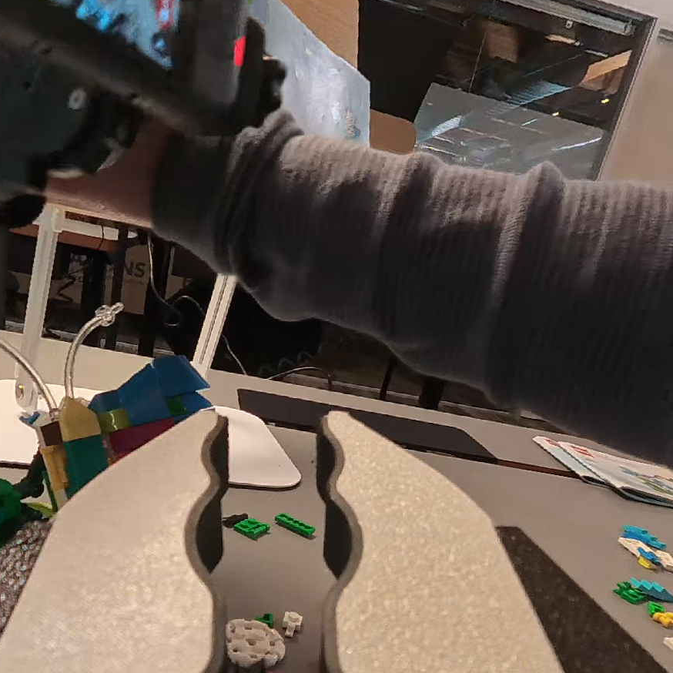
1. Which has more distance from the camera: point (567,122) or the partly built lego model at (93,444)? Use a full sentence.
In terms of distance to the camera, between the partly built lego model at (93,444) and point (567,122) the larger belongs to point (567,122).
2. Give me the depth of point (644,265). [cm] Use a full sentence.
From where the picture was taken, point (644,265) is about 23.5 centimeters away.
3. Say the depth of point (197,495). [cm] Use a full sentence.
Looking through the camera, point (197,495) is about 9.5 centimeters away.
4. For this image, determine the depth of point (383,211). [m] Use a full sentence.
Along the camera's viewing axis, point (383,211) is 0.248 meters out.
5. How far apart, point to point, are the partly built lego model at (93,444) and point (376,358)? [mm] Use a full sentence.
Measured point to point, the partly built lego model at (93,444) and point (376,358) are 4226 millimeters apart.
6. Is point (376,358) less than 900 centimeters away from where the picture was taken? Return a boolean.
true
